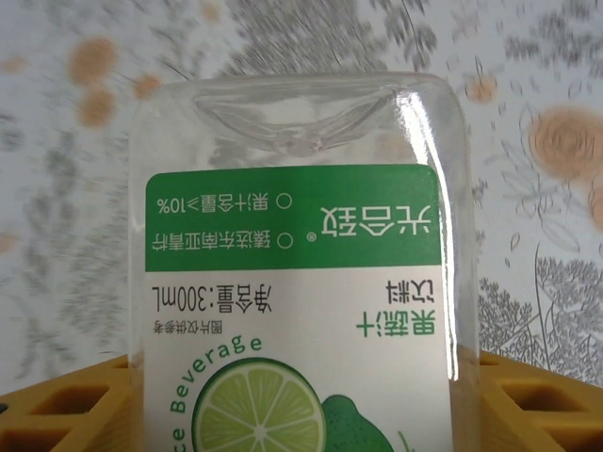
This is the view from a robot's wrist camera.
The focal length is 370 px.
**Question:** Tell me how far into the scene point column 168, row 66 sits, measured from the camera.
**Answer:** 24.6 cm

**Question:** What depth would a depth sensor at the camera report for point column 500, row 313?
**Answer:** 17.2 cm

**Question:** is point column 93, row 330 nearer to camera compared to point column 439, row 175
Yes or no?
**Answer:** no

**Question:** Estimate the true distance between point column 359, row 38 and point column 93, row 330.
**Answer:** 23.2 cm

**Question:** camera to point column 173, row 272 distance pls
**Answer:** 6.7 cm

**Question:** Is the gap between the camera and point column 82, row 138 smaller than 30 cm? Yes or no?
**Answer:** yes

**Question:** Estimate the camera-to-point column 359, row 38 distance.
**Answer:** 22.4 cm

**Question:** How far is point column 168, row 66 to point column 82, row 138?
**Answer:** 7.5 cm

